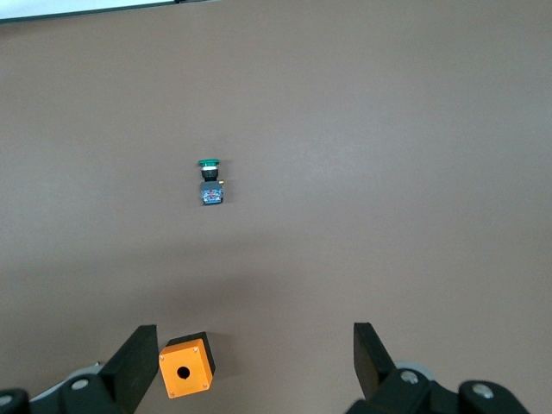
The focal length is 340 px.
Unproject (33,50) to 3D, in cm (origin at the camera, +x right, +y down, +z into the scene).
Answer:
(-44.4, -28.6, 60.0)

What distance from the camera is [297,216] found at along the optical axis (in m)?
0.62

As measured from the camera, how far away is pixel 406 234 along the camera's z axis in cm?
62.0

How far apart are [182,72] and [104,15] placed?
173mm

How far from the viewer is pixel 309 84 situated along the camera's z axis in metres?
0.60

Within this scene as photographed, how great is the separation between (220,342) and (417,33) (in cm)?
67.7

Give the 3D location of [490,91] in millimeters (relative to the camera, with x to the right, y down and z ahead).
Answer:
(388, -213, 604)

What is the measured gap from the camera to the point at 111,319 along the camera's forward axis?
2.060ft

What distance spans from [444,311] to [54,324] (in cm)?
74.1

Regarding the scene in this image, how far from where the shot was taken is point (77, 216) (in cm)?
61.7

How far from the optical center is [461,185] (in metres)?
0.61

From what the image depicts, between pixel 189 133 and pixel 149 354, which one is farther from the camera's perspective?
pixel 189 133

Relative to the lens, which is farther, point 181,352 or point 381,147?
point 381,147

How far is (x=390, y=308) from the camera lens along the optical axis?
2.059 feet

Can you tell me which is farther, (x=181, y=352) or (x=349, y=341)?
(x=349, y=341)

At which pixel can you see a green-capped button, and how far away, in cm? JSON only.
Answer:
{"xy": [209, 181], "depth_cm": 58.8}

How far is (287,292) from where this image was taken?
62.6cm

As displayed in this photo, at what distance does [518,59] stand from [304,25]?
393mm
